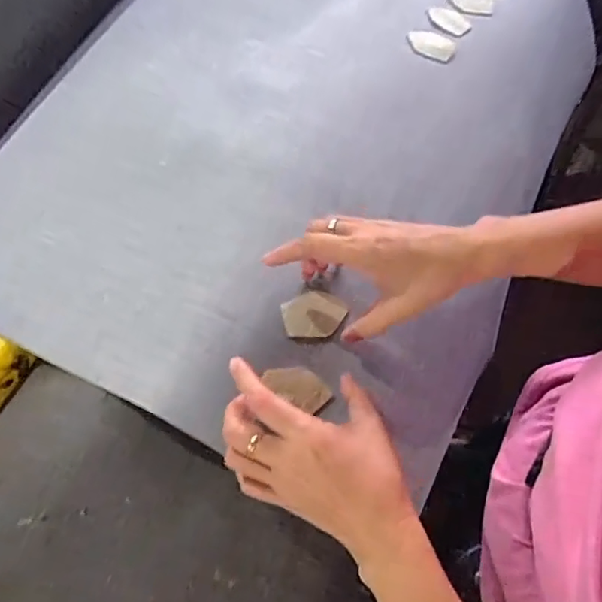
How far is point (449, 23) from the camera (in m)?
0.616
